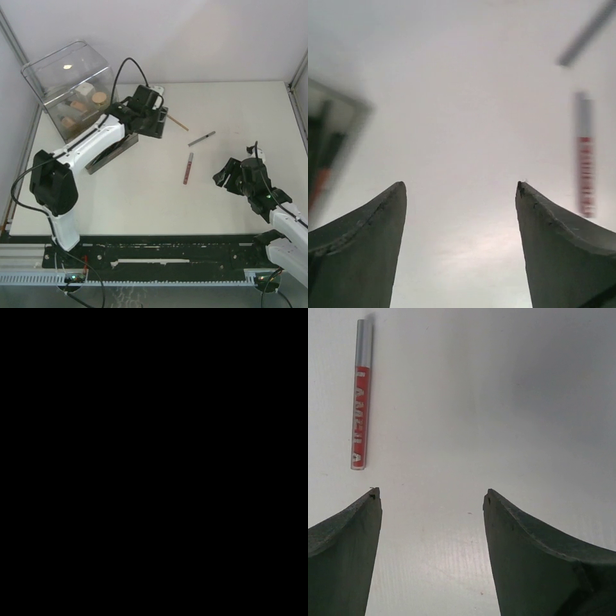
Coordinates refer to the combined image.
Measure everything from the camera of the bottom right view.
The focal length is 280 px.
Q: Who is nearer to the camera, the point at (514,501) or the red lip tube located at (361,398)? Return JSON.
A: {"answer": "point at (514,501)"}
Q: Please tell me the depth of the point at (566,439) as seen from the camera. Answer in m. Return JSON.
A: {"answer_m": 0.184}
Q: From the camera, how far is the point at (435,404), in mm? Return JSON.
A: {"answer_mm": 220}
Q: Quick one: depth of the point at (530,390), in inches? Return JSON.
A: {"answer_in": 7.5}
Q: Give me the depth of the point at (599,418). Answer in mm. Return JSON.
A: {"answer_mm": 175}
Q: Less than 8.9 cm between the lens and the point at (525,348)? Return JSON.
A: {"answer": false}
